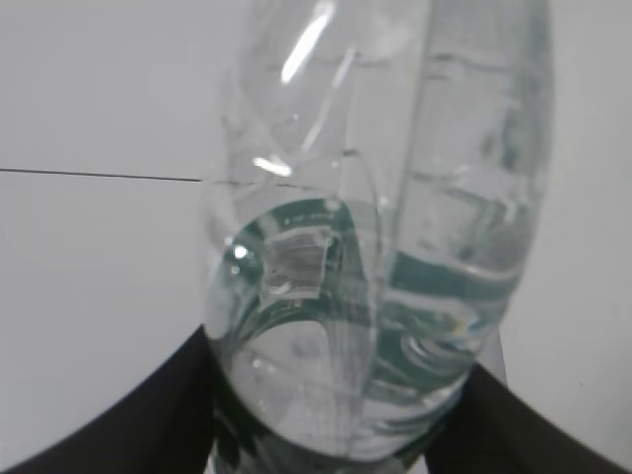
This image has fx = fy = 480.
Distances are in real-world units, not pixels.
Please give distance of the point at [617, 78] from the point at [540, 432]. Round it. Answer: 11 inches
what is distance between the point at [192, 24] and the point at [605, 175]
Round it. Answer: 11 inches
Is the point at [546, 229] more than 9 inches from where the picture was taken? True or false? Answer: True
What's the distance to the point at [192, 24] from the camera position? Round it. Answer: 13 inches
Please give distance of the point at [546, 229] from the point at [620, 76]. Round it. Answer: 4 inches
